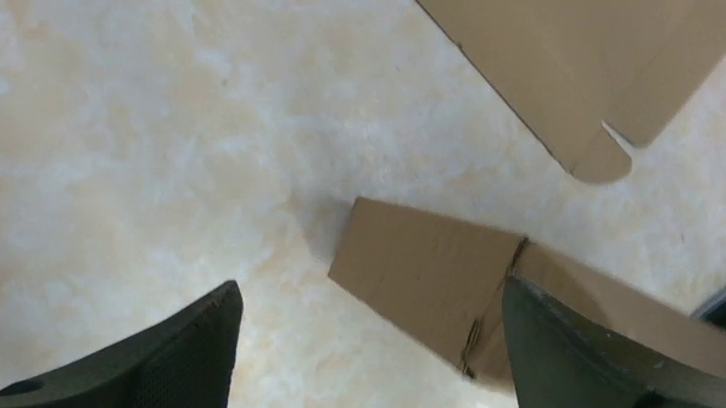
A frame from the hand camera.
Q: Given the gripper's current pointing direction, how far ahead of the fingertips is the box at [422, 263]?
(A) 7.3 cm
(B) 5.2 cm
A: (A) 7.3 cm
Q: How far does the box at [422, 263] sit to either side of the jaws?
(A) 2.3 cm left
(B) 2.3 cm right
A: (B) 2.3 cm right
